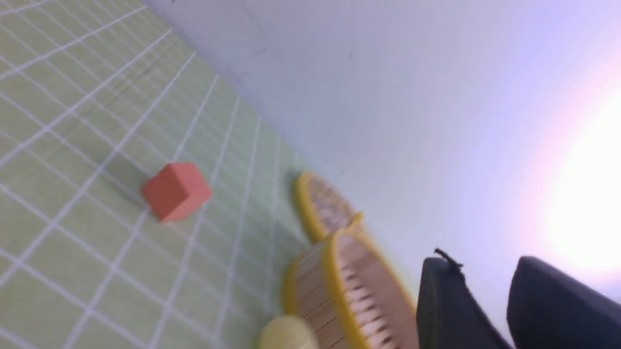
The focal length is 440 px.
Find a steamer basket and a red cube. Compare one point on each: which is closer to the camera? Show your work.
Steamer basket: at (343, 292), depth ≈ 40.0 cm
Red cube: at (177, 190), depth ≈ 35.0 cm
Compare the depths: 35.0 < 40.0
Closer to the camera: red cube
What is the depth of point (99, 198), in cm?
31.8
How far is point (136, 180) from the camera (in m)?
0.365
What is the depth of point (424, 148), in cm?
80.8
